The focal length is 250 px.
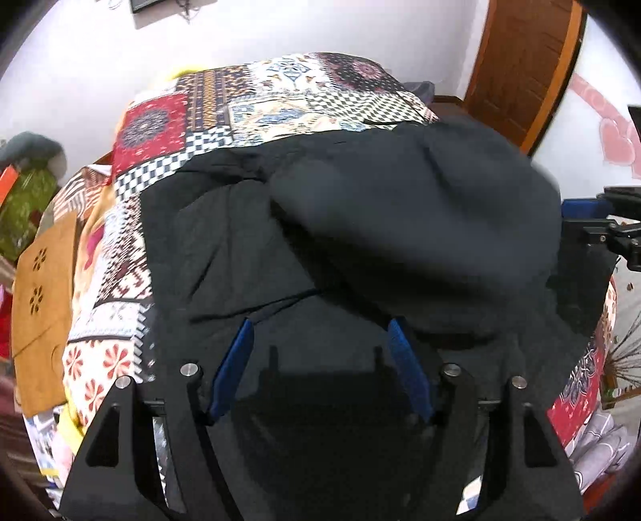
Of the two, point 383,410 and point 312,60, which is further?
point 312,60

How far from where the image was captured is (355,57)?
0.563 m

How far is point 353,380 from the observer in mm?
163

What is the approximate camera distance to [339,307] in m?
0.196

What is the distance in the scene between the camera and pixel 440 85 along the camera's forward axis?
1.485m

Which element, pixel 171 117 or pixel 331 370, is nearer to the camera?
pixel 331 370

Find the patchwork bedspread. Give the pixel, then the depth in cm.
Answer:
(168, 120), 36.2 cm

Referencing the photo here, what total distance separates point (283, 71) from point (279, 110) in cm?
15.2

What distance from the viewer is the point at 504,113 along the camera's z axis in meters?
1.235

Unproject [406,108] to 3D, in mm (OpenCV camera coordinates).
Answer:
(210, -372, 499)

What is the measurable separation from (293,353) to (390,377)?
7.6 centimetres

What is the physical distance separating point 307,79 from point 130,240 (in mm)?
510

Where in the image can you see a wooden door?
(525, 60)

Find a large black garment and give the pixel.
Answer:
(360, 224)

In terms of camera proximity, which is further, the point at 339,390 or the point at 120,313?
the point at 120,313

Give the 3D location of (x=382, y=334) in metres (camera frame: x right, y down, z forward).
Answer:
(0.048, 0.059, 0.183)

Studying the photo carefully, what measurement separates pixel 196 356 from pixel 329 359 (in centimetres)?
11.1

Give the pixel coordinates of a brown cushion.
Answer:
(44, 304)

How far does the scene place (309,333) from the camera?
0.184 meters

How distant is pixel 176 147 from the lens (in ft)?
1.139

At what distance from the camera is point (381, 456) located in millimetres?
128
